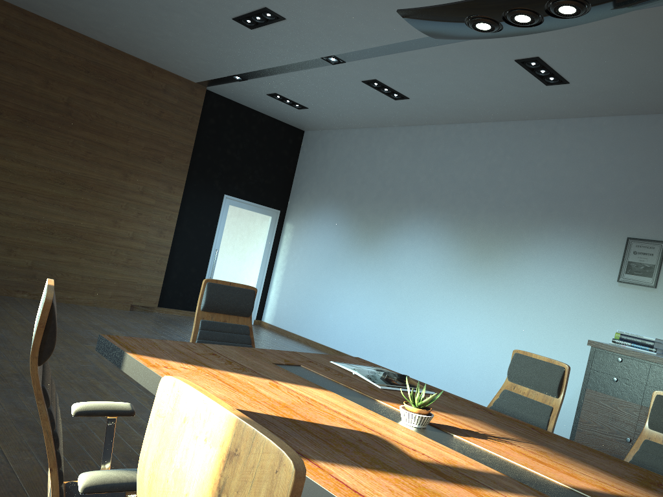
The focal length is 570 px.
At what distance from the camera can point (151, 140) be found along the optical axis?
8.72m

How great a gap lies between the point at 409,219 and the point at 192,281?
150 inches

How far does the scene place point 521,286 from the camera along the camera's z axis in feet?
22.7

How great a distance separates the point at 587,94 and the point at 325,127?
4.90m

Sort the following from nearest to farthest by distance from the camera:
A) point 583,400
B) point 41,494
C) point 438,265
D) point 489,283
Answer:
1. point 41,494
2. point 583,400
3. point 489,283
4. point 438,265

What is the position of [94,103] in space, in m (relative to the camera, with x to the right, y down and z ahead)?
(-3.35, -2.42, 8.10)

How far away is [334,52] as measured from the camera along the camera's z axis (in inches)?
253

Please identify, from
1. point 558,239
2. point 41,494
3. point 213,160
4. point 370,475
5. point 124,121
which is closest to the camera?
point 370,475

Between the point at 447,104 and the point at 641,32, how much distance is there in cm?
297

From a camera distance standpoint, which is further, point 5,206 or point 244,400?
point 5,206

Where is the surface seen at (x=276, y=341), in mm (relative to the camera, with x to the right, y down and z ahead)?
(-881, 1069, 9233)

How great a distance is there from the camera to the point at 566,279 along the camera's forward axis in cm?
652

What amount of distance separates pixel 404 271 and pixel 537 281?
2052 millimetres

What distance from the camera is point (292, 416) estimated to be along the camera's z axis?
2093 millimetres

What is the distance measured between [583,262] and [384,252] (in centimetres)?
302

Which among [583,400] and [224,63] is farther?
[224,63]

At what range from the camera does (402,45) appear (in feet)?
19.1

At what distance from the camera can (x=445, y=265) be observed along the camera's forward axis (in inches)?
307

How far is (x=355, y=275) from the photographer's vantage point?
9.05 meters

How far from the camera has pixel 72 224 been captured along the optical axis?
322 inches

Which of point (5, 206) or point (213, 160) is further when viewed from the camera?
point (213, 160)

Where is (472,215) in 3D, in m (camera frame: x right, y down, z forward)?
(1.87, -0.79, 7.60)

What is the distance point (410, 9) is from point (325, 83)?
5184 mm
